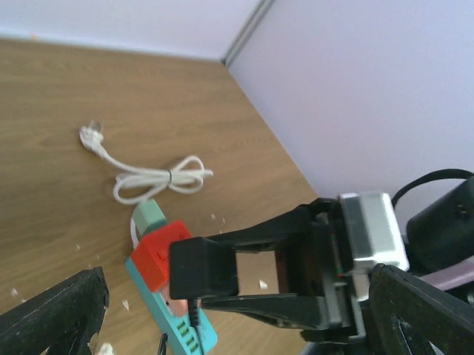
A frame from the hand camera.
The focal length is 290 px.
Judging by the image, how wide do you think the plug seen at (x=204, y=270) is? ~3.4 centimetres
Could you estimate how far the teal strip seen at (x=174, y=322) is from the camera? ~36.3 centimetres
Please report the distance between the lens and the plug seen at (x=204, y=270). ~16.8 centimetres
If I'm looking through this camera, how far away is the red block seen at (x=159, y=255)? ~33.6 centimetres
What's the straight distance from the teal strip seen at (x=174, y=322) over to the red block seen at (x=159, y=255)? ~9.6 centimetres
